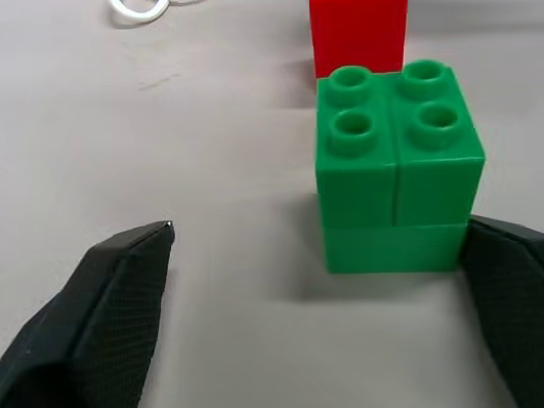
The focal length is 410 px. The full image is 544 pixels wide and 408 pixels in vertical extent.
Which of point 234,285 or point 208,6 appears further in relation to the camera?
point 208,6

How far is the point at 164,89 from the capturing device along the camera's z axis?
0.17 metres

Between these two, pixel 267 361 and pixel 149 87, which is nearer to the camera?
pixel 267 361

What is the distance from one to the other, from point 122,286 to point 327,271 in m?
0.05

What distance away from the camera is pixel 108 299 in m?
0.06

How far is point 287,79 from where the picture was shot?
0.17 meters

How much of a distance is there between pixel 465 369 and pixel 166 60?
0.17m

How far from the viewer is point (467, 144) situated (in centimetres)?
7.6

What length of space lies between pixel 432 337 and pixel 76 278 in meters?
0.07

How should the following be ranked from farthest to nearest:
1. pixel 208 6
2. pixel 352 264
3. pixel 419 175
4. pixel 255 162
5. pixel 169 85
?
pixel 208 6, pixel 169 85, pixel 255 162, pixel 352 264, pixel 419 175

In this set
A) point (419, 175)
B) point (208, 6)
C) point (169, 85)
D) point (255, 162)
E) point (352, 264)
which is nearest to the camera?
point (419, 175)

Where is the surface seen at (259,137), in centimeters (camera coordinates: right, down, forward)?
(-0.4, -2.3, 14.2)

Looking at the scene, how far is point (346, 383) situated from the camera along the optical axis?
8.4 cm

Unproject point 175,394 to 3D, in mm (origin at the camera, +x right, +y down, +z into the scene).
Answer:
(-21, 42, 87)

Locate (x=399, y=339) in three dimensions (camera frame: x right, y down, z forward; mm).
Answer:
(28, 30, 88)

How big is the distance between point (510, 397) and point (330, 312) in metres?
0.04

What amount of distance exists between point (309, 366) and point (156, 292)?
3.7cm

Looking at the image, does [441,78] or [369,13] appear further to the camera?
[369,13]

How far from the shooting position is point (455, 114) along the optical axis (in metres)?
0.08

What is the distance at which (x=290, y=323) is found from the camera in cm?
9.4

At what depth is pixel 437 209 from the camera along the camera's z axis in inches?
3.26

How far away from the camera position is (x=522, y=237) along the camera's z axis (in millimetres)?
73

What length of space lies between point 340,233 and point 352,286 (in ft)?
0.06
